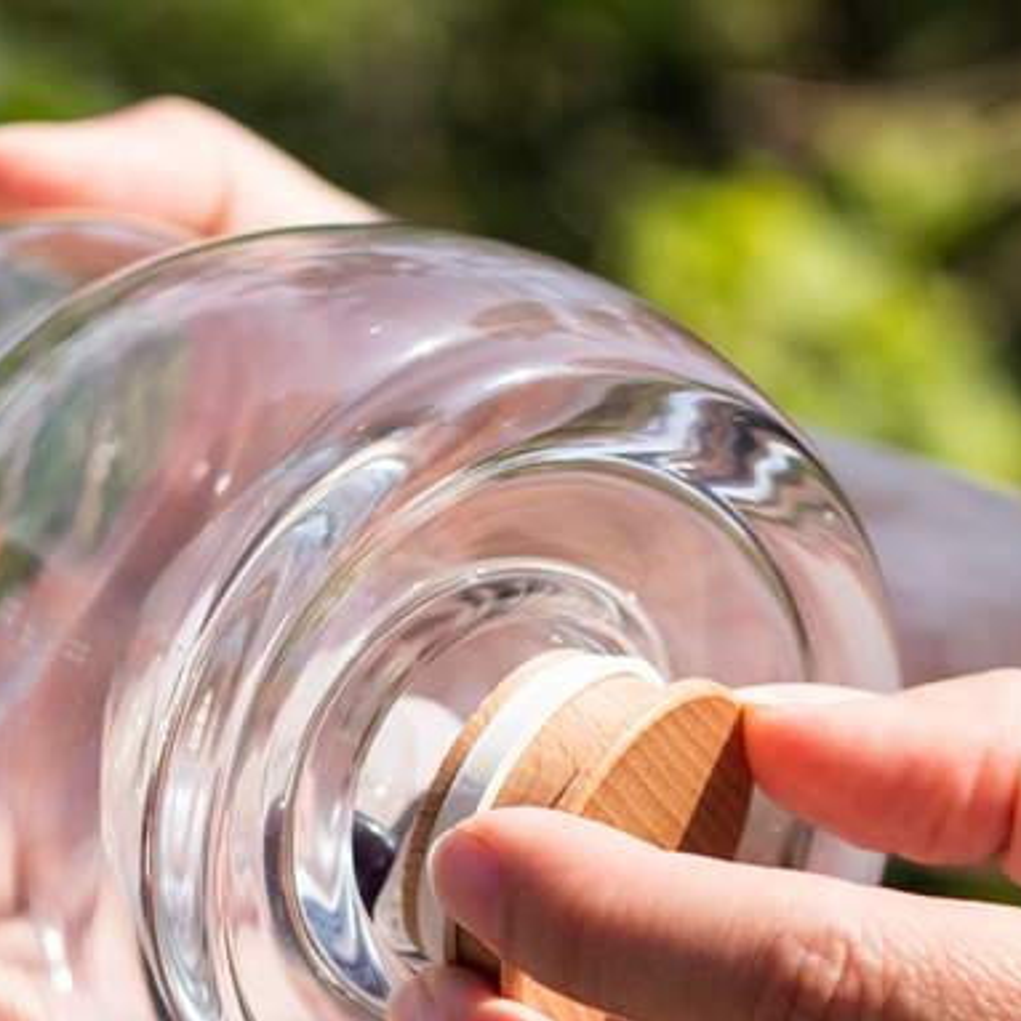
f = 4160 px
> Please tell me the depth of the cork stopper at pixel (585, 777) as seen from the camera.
roughly 0.341 m
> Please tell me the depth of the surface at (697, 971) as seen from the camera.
roughly 0.316 m
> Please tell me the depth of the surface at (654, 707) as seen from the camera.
roughly 0.343 m
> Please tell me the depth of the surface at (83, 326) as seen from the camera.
roughly 0.395 m
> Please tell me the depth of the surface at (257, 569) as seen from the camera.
roughly 0.358 m
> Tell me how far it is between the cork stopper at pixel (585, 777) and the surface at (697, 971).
roughly 0.030 m
